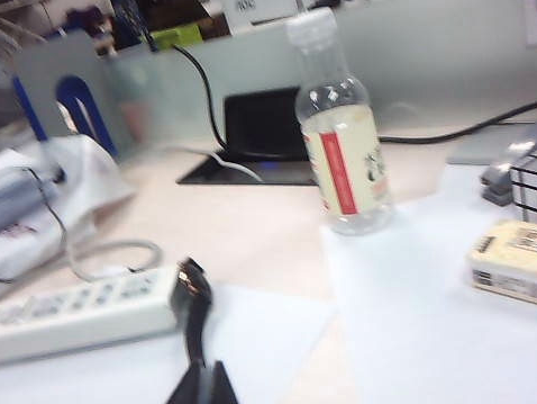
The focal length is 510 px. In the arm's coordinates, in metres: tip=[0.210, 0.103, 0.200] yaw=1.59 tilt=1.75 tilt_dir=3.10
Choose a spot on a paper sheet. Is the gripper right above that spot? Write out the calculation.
Paper sheet: pixel (91, 395)
Where the gripper would land: below the picture
Error right in the picture ≈ -0.180 m
Error up in the picture ≈ 0.224 m
Picture right, in the arm's axes = (cos(yaw), sin(yaw)) = (cos(1.59), sin(1.59)) = (-0.019, 1.000)
Picture up, in the arm's axes = (-sin(yaw), cos(yaw)) = (-1.000, -0.019)
Move = error right · picture right + error up · picture up = -0.180 · (-0.019, 1.000) + 0.224 · (-1.000, -0.019) = (-0.221, -0.184) m
Target = tip + move = (0.210, 0.103) + (-0.221, -0.184) = (-0.011, -0.081) m
Length of the move = √((-0.221)² + (-0.184)²) = 0.288 m
Lined up (within 0.02 m)? 0.288 ≥ 0.02, so no
